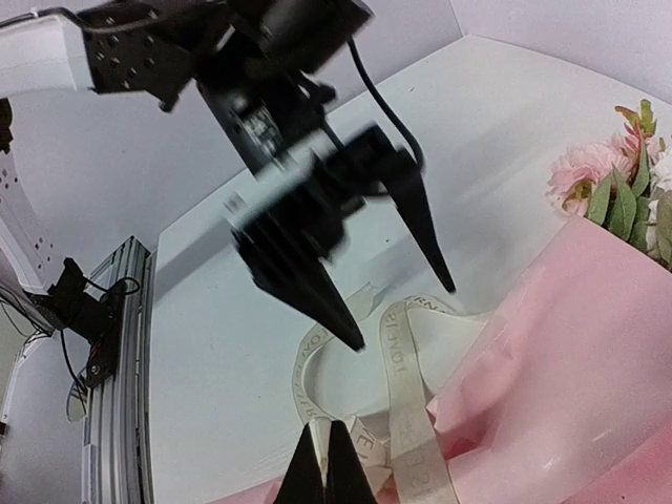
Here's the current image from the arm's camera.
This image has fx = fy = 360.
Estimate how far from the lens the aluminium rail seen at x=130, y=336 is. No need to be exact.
0.47m

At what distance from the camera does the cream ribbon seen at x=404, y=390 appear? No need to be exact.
0.25m

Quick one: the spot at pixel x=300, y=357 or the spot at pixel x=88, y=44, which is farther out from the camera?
the spot at pixel x=300, y=357

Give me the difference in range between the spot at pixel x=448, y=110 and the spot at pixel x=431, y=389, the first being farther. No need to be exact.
0.20m

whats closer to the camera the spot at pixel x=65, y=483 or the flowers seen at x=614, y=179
the flowers seen at x=614, y=179

